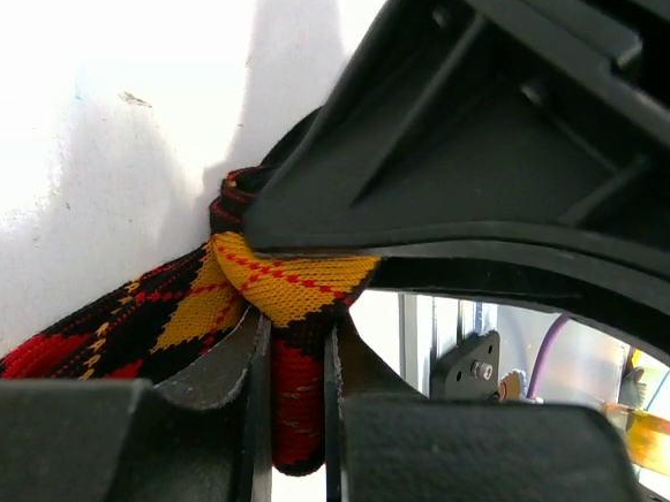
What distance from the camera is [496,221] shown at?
0.084 metres

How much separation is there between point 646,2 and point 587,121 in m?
0.021

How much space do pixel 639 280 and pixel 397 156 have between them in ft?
0.169

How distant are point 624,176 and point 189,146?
0.110 m

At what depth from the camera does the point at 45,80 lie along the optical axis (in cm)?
10.5

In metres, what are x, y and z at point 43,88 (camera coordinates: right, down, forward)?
(-0.069, -0.039, 0.104)

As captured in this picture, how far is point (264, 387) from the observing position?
76 millimetres

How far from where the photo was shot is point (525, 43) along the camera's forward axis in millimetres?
79

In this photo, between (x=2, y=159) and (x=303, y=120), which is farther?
(x=303, y=120)

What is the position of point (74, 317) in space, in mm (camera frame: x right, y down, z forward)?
(-66, 17, 113)

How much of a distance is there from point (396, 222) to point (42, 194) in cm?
8.5

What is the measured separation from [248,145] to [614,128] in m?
0.107

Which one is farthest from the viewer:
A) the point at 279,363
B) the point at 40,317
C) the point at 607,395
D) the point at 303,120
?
the point at 607,395

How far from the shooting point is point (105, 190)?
118 millimetres

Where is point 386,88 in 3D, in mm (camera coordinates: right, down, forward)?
(13, -40, 112)

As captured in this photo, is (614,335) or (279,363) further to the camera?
(614,335)

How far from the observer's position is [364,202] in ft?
0.343

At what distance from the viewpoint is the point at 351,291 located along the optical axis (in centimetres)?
11.9

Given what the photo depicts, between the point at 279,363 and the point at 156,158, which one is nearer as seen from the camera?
the point at 279,363

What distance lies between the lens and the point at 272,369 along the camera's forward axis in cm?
8.7

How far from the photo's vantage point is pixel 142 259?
0.128 metres

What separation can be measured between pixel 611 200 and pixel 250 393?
0.221 feet

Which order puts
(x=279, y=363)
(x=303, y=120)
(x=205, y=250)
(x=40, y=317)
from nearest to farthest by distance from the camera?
1. (x=279, y=363)
2. (x=40, y=317)
3. (x=205, y=250)
4. (x=303, y=120)
